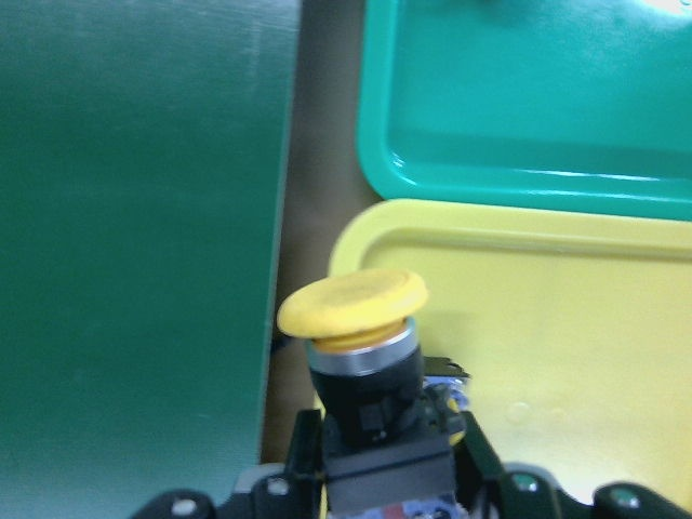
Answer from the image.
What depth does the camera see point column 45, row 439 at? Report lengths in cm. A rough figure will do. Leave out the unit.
19
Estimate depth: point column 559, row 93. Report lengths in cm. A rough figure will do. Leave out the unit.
28
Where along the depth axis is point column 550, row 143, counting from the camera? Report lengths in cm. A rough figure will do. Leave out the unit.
28
